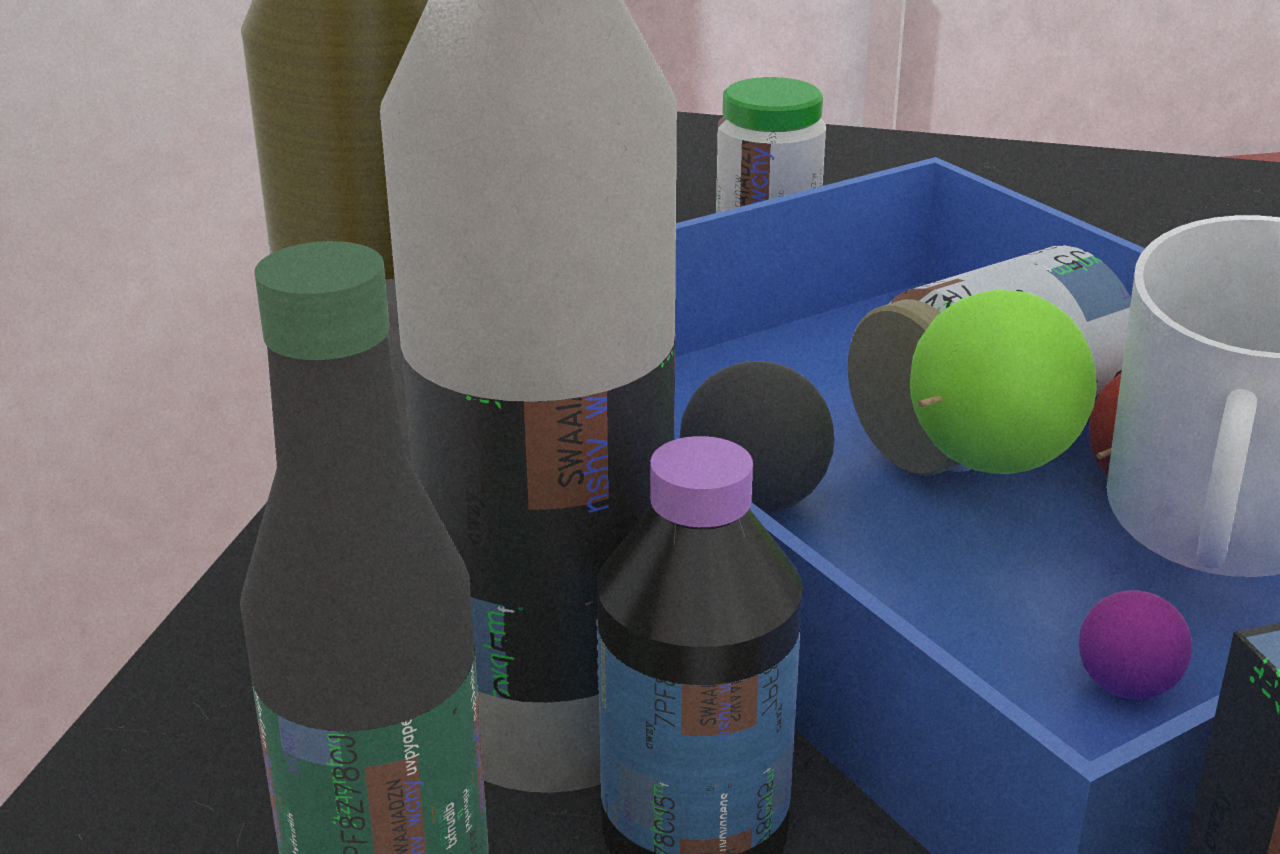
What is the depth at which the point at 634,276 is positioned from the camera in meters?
0.467

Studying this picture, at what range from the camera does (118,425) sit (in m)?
0.975

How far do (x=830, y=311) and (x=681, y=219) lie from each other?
160 millimetres

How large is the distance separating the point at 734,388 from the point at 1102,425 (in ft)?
0.536

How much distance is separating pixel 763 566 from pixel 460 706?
0.335 feet

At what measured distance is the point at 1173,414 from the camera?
1.870 feet

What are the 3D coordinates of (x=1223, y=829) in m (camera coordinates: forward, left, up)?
(0.443, -0.163, -0.112)

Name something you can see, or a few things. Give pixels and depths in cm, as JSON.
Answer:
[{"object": "mug", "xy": [1203, 399], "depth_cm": 55.7}]

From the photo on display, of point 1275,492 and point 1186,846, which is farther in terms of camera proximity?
point 1275,492

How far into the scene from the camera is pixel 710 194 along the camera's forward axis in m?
1.033

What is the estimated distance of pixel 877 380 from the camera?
28.14 inches

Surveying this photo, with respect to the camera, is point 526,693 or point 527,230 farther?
point 526,693

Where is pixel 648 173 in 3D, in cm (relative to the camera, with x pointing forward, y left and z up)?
(45.7, -0.2, 7.3)

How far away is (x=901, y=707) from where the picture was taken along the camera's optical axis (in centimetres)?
51.6

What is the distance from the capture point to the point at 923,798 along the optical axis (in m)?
0.520

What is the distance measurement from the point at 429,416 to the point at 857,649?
16.2 cm

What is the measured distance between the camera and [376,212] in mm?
537

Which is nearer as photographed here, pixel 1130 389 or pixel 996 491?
pixel 1130 389
